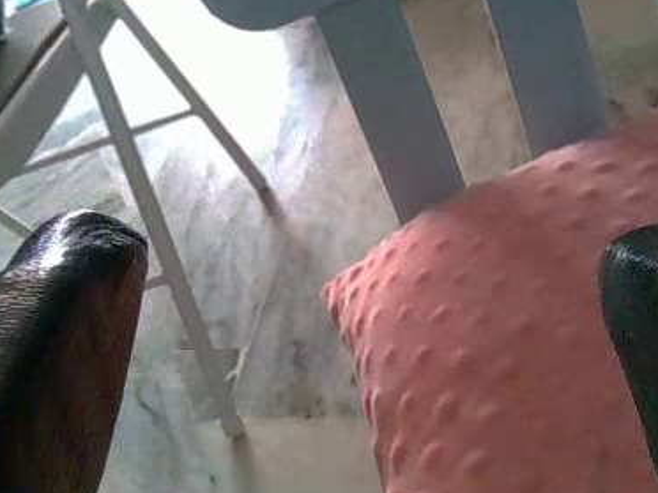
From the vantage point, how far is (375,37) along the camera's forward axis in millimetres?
374

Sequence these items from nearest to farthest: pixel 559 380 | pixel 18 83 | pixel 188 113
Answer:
pixel 559 380 < pixel 18 83 < pixel 188 113

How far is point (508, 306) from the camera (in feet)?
0.951

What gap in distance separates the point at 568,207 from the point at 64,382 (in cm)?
27.8

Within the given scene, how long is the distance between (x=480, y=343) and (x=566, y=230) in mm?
65

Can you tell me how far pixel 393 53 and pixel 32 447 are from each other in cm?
34.1

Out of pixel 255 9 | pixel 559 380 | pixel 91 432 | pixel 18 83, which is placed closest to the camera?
pixel 91 432

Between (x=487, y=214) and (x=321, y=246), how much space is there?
1.841 ft

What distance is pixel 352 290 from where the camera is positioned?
0.372m

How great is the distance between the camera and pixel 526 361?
272 millimetres

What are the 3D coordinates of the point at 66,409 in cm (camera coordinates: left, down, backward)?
(2.7, 1.6, -7.4)

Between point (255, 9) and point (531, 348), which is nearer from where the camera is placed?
point (531, 348)

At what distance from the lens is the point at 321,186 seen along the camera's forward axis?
37.54 inches

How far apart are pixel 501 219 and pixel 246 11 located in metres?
0.163

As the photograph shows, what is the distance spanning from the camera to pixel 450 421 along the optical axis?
27.3 centimetres

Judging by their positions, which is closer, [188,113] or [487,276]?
[487,276]

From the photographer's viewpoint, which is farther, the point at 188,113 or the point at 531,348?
the point at 188,113

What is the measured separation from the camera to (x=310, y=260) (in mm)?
882

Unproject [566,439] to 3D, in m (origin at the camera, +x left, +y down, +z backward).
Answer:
(-0.083, 0.067, -0.254)

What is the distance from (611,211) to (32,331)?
0.278 meters

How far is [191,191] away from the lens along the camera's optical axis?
1.048 meters

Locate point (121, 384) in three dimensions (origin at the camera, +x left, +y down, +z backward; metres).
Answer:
(0.028, 0.019, -0.098)

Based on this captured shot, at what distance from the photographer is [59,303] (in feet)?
0.243
